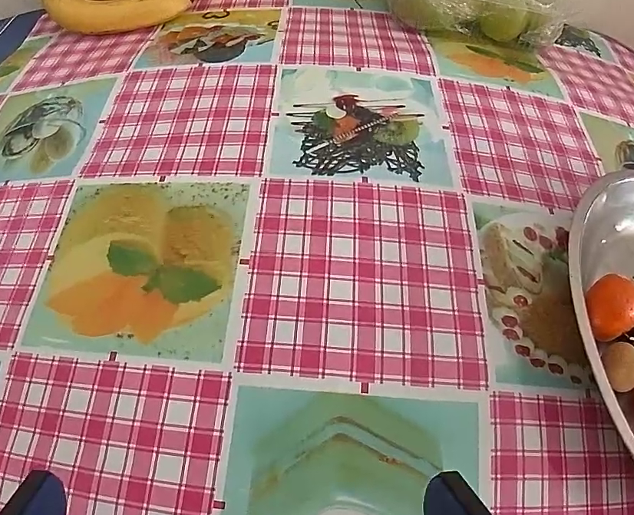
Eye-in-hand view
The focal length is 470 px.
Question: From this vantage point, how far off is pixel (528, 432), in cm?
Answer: About 19.9cm.

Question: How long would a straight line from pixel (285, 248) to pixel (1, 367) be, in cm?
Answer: About 16.9cm.

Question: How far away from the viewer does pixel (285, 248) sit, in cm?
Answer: About 25.5cm.

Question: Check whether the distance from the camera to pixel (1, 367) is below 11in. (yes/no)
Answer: Yes.

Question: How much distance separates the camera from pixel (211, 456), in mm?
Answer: About 189mm.

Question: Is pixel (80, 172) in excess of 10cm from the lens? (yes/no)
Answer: Yes.

